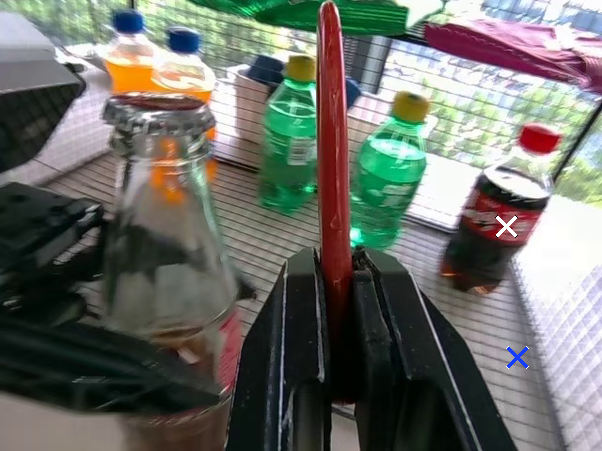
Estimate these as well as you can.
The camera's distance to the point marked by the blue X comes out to 302 mm.
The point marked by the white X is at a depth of 329 mm.
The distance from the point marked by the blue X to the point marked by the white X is 111 mm.
